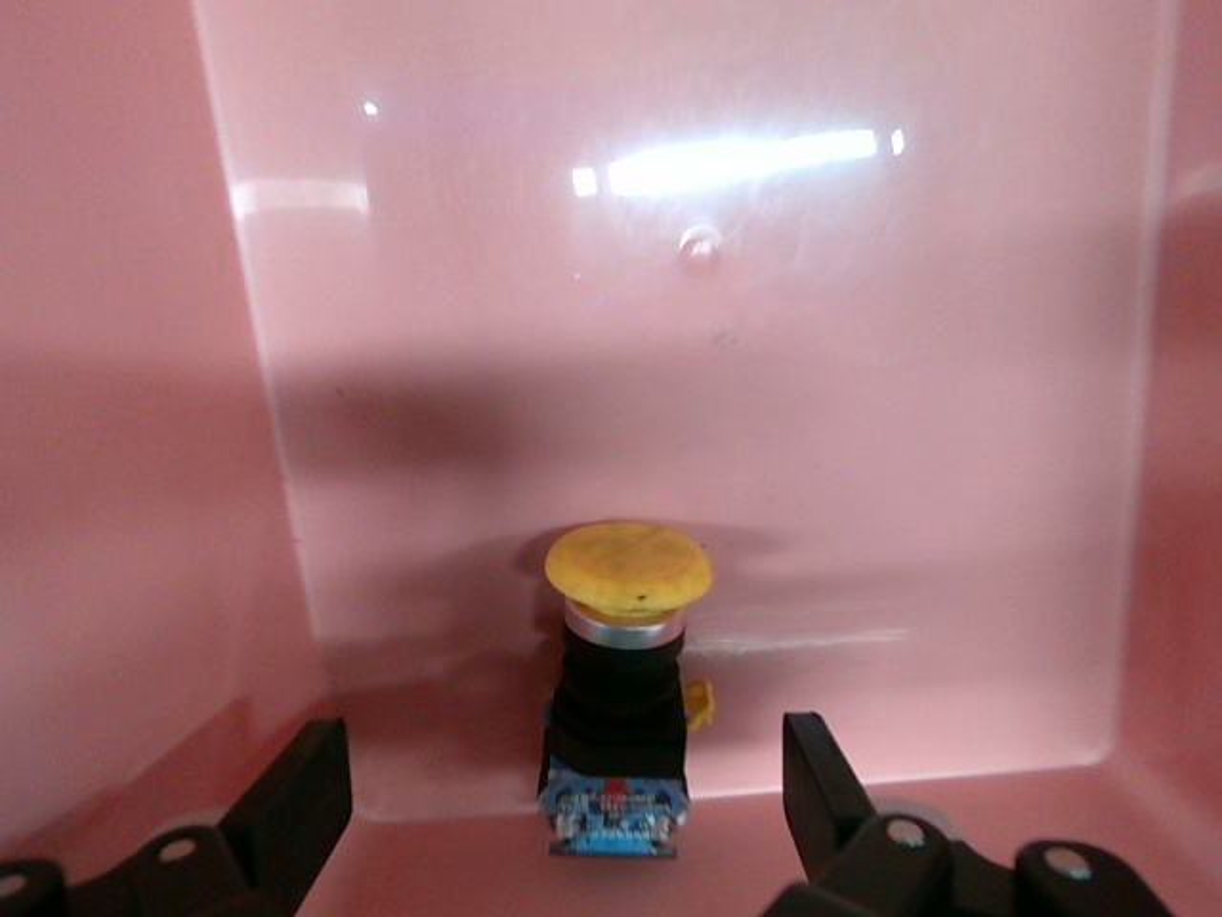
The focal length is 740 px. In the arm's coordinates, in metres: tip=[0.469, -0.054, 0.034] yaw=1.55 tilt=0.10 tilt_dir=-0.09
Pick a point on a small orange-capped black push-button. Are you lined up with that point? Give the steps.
Small orange-capped black push-button: at (621, 690)
Spot straight below the gripper: (569, 706)
Gap right in the image ≈ 0.013 m
Gap up in the image ≈ 0.005 m
Image right, in the arm's axes = (cos(yaw), sin(yaw)) = (cos(1.55), sin(1.55)) = (0.021, 1.000)
Image up, in the arm's axes = (-sin(yaw), cos(yaw)) = (-1.000, 0.021)
Move = gap right × image right + gap up × image up = 0.013 × (0.021, 1.000) + 0.005 × (-1.000, 0.021) = (-0.005, 0.013) m
Target = tip + move = (0.469, -0.054) + (-0.005, 0.013) = (0.464, -0.041) m
Length of the move = √((-0.005)² + 0.013²) = 0.014 m
Lined up (within 0.02 m)? 0.014 < 0.02, so yes
